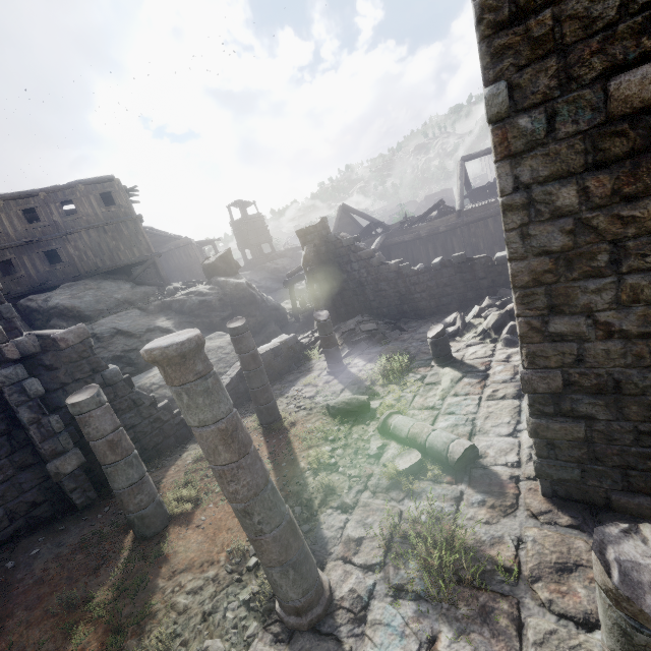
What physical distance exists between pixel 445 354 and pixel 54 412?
988cm

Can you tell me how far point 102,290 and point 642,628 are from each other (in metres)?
26.0

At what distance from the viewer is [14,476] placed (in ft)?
21.4

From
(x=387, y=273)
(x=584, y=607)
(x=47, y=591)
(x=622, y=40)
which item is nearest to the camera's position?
(x=622, y=40)

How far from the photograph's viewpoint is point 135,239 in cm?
2353

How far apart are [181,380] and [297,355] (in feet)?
35.7

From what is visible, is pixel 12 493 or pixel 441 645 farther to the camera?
pixel 12 493

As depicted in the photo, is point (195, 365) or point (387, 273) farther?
point (387, 273)

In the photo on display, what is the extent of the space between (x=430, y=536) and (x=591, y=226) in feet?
14.0

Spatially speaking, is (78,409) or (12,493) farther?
(12,493)

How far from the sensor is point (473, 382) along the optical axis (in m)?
8.27

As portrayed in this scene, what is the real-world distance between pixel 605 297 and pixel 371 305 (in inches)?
502

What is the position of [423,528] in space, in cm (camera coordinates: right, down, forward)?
(140, 289, 464)

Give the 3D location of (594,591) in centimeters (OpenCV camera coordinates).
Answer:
(297, 294, 359)

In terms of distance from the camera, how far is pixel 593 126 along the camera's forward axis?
9.77 ft

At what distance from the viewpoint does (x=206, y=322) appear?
19.3 m

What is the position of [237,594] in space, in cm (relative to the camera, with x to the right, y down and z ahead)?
(-126, 387, 468)

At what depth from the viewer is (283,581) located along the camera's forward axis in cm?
396

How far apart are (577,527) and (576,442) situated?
1.13 metres

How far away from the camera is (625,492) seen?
4164mm

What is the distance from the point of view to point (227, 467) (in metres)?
3.53

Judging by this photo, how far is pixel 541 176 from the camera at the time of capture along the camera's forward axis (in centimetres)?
330

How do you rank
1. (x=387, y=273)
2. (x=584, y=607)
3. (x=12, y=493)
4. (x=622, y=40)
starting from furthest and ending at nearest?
(x=387, y=273), (x=12, y=493), (x=584, y=607), (x=622, y=40)
